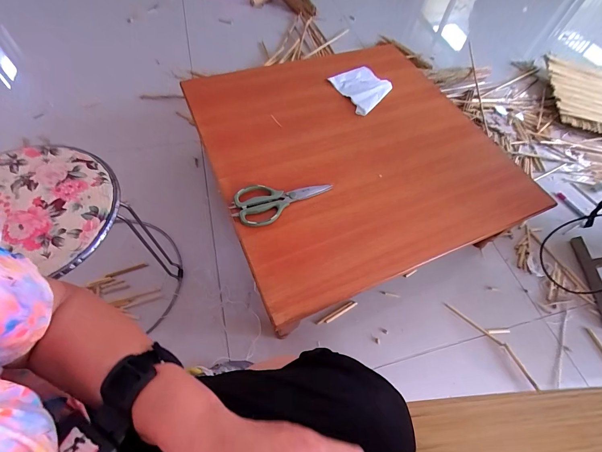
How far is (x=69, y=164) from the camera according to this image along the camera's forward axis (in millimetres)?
536

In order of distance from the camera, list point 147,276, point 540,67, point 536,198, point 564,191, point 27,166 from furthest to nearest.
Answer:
point 540,67
point 564,191
point 147,276
point 536,198
point 27,166

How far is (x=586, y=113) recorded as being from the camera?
1.220m

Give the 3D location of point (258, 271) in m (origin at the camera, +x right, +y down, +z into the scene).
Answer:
(-0.077, 0.083, 0.544)

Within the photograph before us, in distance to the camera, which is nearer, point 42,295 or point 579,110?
point 42,295

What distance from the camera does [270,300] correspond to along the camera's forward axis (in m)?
0.515

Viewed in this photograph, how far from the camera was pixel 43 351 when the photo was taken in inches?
10.30

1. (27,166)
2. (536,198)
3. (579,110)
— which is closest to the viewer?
(27,166)

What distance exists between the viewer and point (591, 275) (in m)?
0.865

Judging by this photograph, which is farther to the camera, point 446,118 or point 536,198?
point 446,118

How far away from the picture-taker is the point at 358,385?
1.106 feet

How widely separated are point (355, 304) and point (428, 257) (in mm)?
251

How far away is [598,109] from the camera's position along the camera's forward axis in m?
1.238

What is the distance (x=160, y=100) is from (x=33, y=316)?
105.0 cm

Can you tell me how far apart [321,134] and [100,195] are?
0.498m

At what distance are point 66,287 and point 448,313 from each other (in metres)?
0.804

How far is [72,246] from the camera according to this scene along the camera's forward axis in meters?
0.459

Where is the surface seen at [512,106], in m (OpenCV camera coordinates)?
(0.897, -0.509, 1.265)

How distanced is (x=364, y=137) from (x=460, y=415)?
0.616m

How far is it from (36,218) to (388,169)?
2.237 ft

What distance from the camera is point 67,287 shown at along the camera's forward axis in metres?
0.313

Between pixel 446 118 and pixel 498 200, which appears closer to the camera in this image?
pixel 498 200

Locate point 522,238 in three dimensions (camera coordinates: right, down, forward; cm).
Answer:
(68.6, 3.8, 92.3)
